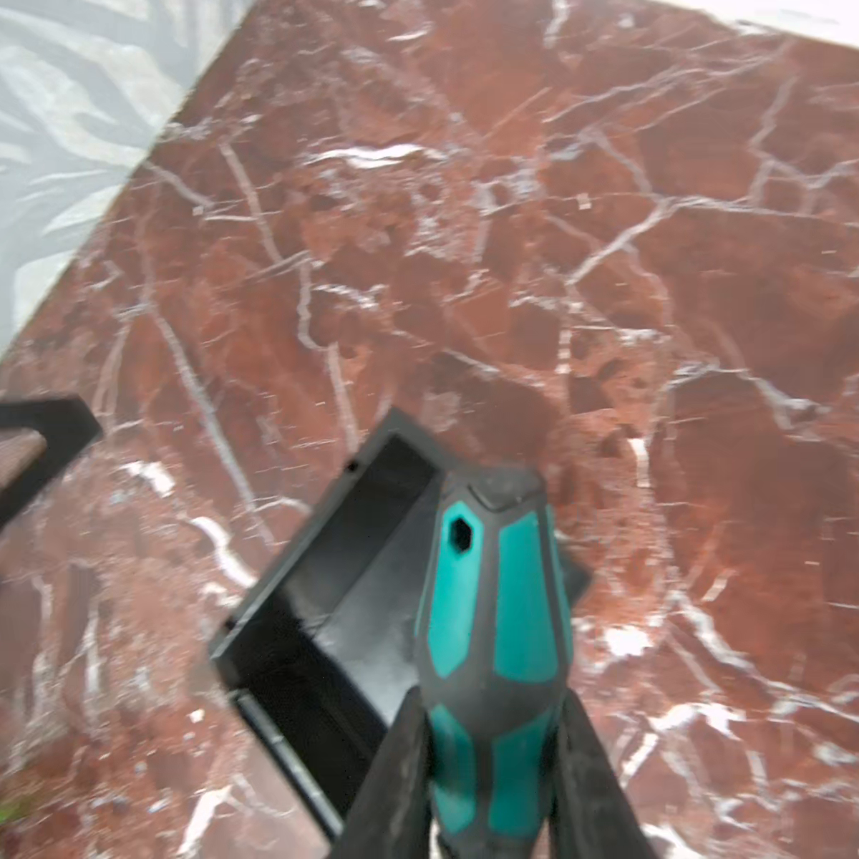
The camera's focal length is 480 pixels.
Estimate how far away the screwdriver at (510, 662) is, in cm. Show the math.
Physical size ~ 2.4 cm
Edge pixels: (416, 662), (570, 662)
Apparent size = 570 - 416 = 154 px
Distance = focal length * physical size / apparent size = 480 * 2.4 / 154 = 7.5 cm
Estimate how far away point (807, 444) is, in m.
0.255
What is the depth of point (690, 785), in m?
0.233
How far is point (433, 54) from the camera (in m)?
0.386
